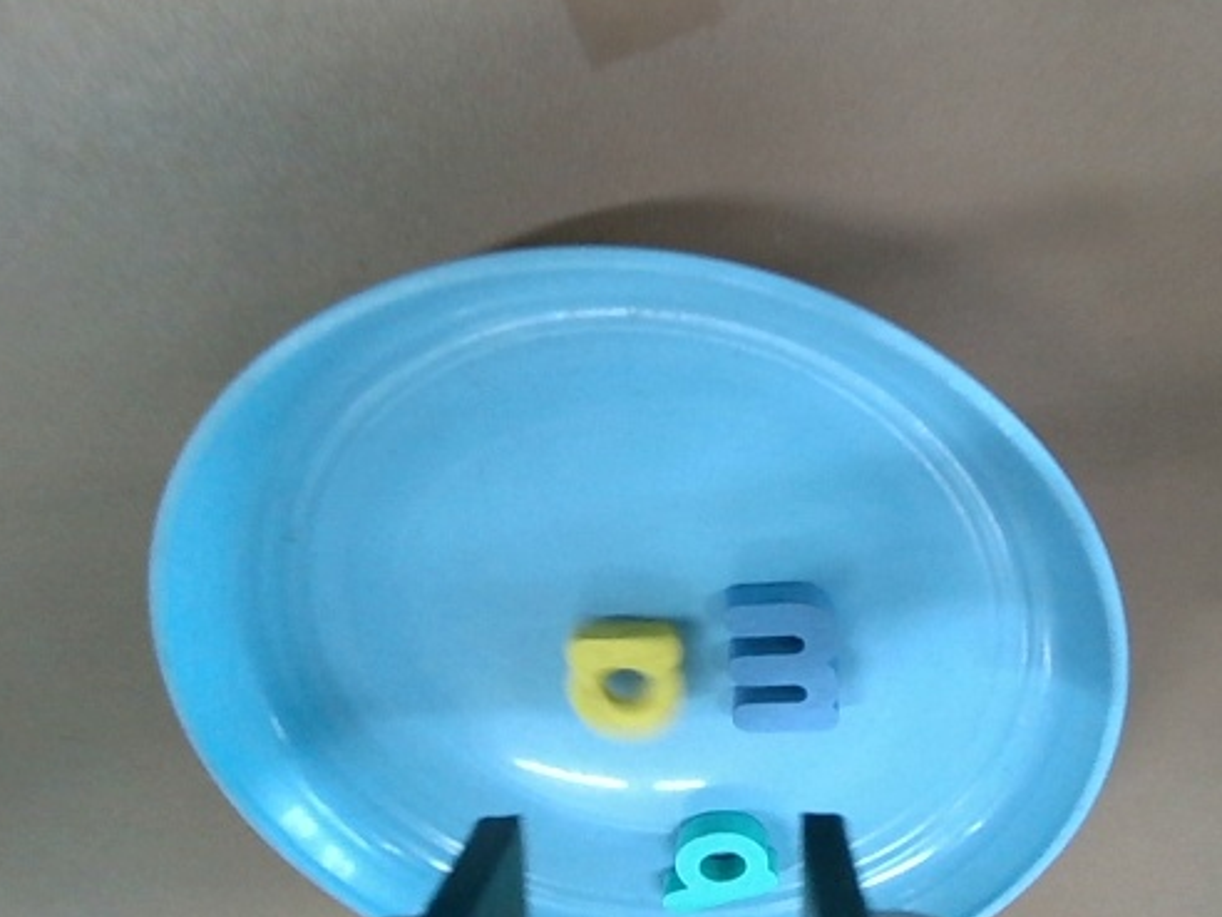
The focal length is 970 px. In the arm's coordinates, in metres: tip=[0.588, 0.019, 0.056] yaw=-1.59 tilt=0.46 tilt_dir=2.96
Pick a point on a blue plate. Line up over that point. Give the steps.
Blue plate: pixel (418, 515)
Spot straight below the gripper: (695, 646)
Gap right in the image ≈ -0.057 m
Gap up in the image ≈ 0.033 m
Image right, in the arm's axes = (cos(yaw), sin(yaw)) = (cos(-1.59), sin(-1.59)) = (-0.019, -1.000)
Image up, in the arm's axes = (-sin(yaw), cos(yaw)) = (1.000, -0.019)
Move = gap right × image right + gap up × image up = -0.057 × (-0.019, -1.000) + 0.033 × (1.000, -0.019) = (0.034, 0.056) m
Target = tip + move = (0.588, 0.019) + (0.034, 0.056) = (0.622, 0.075) m
Length of the move = √(0.034² + 0.056²) = 0.066 m
Lined up to begin with (within 0.02 m)? 0.066 ≥ 0.02, so no
